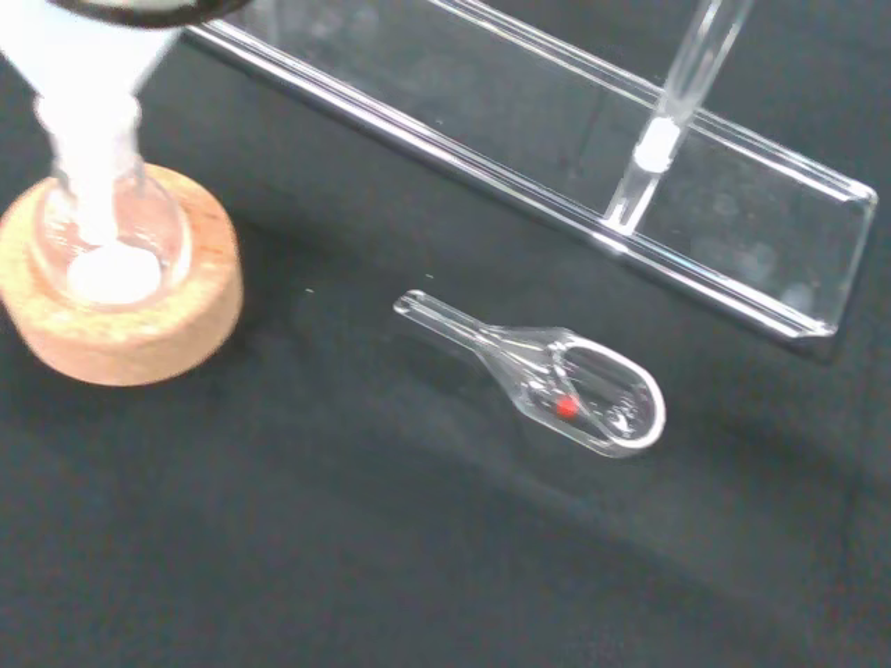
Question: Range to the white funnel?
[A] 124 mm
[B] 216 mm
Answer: B

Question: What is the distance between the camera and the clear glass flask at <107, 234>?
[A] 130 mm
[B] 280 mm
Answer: B

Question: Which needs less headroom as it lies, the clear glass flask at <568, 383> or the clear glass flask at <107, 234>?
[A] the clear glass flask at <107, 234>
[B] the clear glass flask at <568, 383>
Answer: B

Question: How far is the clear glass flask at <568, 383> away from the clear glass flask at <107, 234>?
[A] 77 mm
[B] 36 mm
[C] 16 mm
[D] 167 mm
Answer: D

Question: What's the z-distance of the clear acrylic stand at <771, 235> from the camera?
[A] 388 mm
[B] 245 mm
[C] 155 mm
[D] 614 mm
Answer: A

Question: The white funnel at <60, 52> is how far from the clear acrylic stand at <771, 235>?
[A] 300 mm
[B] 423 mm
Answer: A

